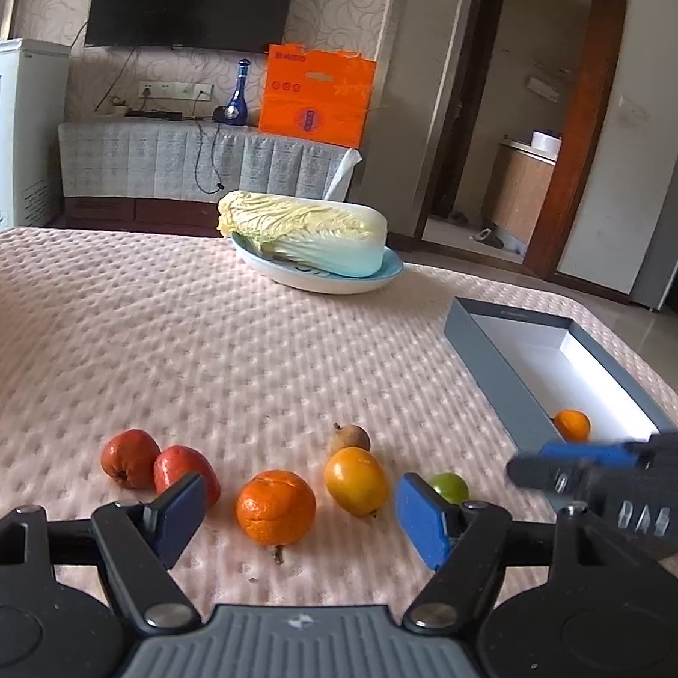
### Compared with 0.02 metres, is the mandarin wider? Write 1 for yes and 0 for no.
1

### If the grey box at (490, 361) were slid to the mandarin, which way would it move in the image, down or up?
down

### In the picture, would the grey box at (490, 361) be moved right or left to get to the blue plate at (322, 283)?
left

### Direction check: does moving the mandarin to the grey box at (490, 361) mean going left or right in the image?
right

